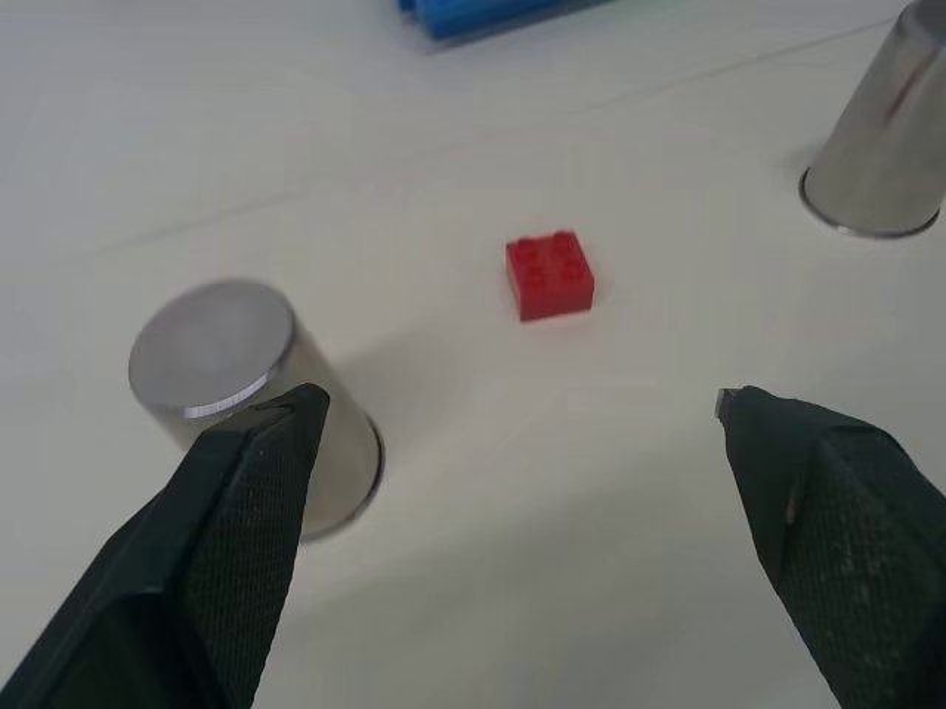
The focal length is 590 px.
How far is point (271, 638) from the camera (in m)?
0.08
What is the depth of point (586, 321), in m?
0.25
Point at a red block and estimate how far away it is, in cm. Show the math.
Position in the image: (550, 273)
Edges: (511, 282), (588, 268)
Span in pixels = sqrt((588 - 511)**2 + (282 - 268)**2) = 78 px
Actual span ~ 3.2 cm
Depth = focal length * actual span / span in pixels = 590 * 3.2 / 78 = 24.2 cm
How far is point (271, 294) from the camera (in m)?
0.17
